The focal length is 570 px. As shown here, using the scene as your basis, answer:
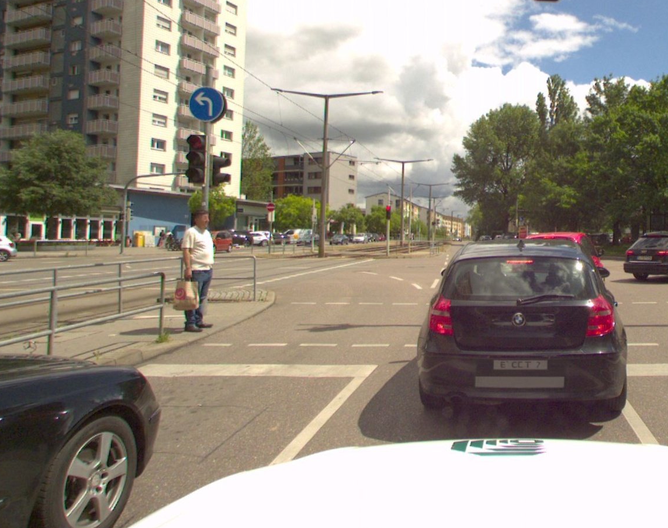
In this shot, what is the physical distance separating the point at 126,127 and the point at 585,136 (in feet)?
164

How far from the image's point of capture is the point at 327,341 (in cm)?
808

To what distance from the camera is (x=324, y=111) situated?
3433 centimetres

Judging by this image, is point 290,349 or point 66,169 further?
point 66,169

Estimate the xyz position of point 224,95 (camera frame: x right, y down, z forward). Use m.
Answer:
(-1.75, -2.87, 10.42)

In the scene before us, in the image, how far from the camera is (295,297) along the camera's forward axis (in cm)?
1338

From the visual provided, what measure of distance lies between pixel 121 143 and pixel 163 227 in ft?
49.0

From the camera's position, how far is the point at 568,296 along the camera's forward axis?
394 centimetres

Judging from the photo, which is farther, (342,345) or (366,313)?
(366,313)

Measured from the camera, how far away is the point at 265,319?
1035cm

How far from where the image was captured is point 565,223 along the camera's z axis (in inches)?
1840

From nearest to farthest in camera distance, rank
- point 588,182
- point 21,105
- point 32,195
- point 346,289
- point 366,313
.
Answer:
point 366,313, point 346,289, point 588,182, point 32,195, point 21,105

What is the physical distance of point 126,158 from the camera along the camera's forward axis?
2754 inches

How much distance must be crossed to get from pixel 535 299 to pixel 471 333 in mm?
549

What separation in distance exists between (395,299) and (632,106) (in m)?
38.0

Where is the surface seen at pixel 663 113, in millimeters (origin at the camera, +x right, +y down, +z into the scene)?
(24441, -11100, 37347)

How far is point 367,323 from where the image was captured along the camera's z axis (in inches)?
373

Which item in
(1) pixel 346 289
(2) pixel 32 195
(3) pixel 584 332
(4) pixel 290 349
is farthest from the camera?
(2) pixel 32 195

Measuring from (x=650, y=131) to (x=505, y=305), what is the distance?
118 ft

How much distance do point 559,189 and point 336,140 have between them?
18730 mm

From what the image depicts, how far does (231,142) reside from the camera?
259 feet

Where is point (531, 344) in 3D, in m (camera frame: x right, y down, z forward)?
(1.46, 0.60, 4.04)

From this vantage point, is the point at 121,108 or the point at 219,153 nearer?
the point at 121,108
